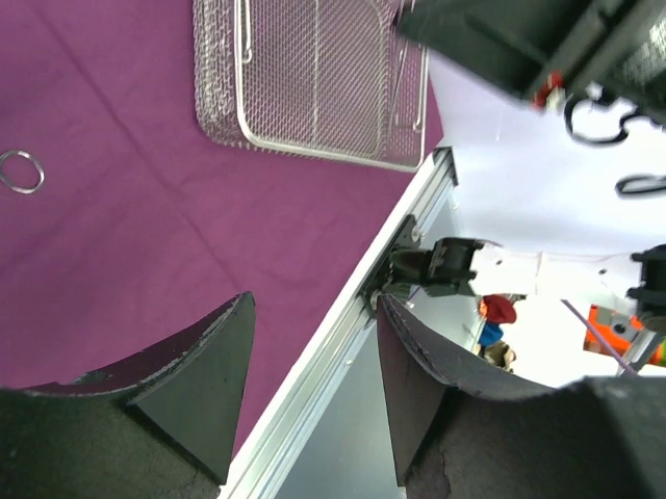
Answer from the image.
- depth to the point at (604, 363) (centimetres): 231.4
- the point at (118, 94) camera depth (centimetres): 30.8
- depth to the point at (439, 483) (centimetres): 7.1
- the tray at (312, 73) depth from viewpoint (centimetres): 48.2
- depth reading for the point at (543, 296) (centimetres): 52.2
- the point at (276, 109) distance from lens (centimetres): 44.1
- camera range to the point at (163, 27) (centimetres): 33.1
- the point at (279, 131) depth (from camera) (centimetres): 44.9
